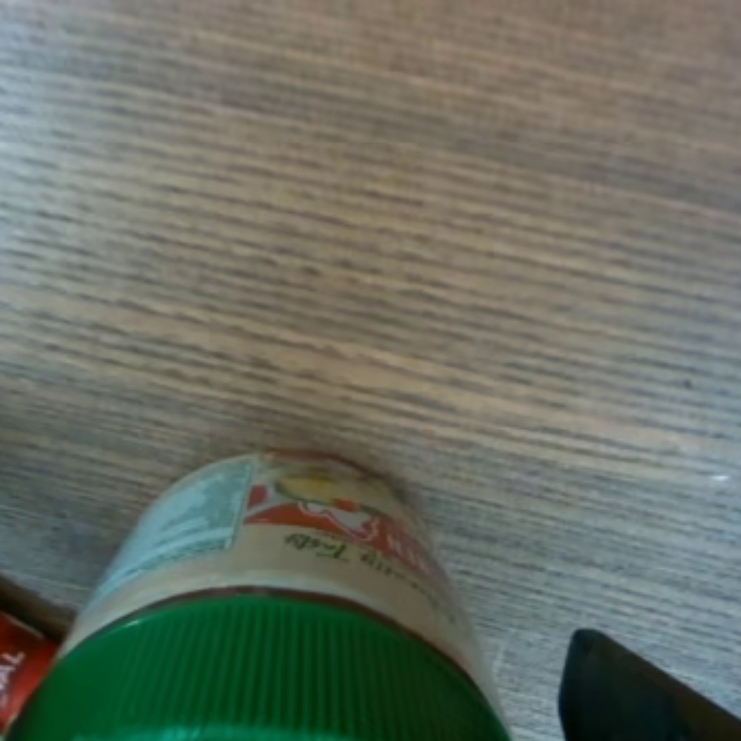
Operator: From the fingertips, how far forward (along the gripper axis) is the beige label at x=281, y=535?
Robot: Roughly 8 millimetres.
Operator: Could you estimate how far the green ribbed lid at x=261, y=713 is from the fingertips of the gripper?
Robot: About 32 millimetres from the green ribbed lid at x=261, y=713.
